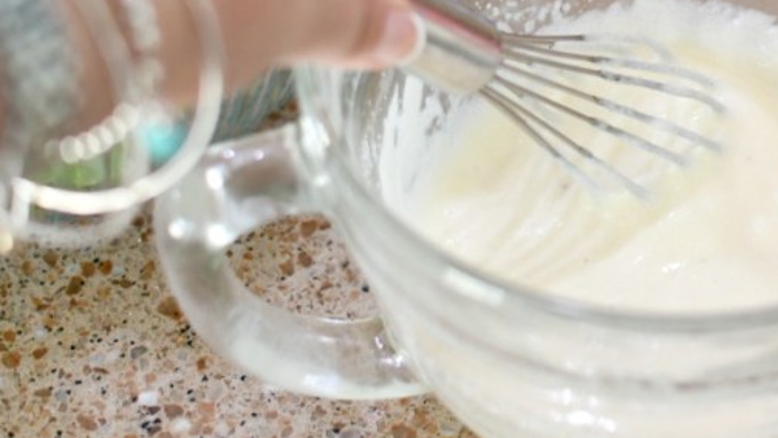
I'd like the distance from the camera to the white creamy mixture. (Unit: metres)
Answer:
0.672 m.
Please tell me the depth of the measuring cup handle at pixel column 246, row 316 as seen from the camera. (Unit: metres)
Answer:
0.616 m.
